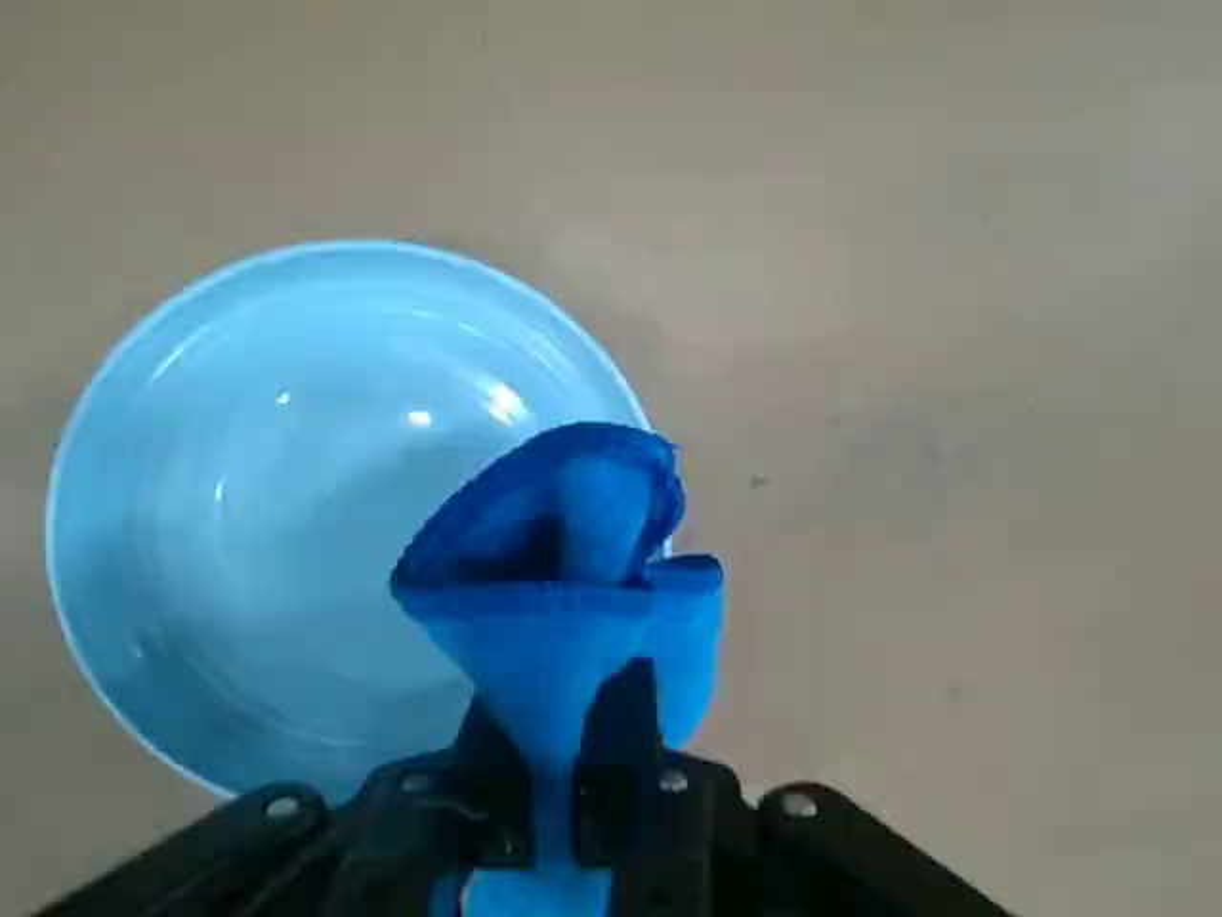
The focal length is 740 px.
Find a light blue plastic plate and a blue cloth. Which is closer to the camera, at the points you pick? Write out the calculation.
Light blue plastic plate: at (270, 438), depth ≈ 25.0 cm
Blue cloth: at (548, 535), depth ≈ 14.4 cm
Depths: 14.4 < 25.0
Closer to the camera: blue cloth
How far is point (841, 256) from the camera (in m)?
0.285
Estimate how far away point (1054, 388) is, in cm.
31.0
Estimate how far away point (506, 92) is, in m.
0.254
